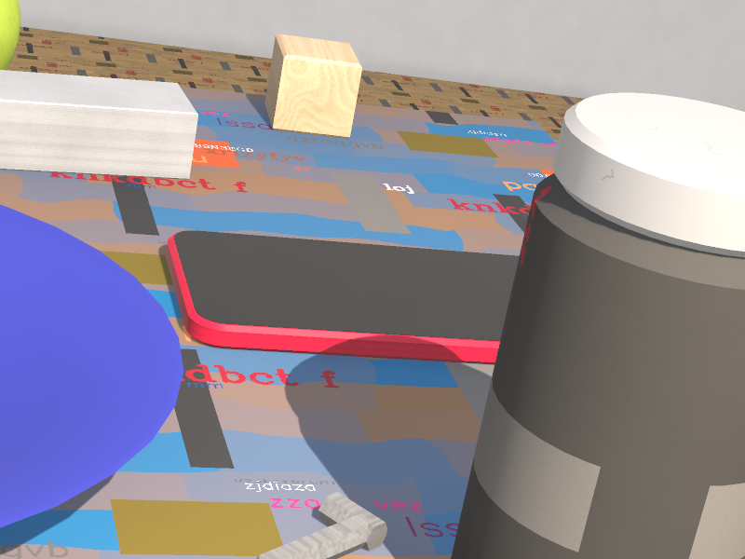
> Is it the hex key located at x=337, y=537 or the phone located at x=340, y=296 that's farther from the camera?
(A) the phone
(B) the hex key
A
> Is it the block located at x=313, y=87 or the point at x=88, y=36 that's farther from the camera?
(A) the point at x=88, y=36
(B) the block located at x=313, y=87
A
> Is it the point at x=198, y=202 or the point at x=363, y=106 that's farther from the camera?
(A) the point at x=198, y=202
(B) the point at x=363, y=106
B
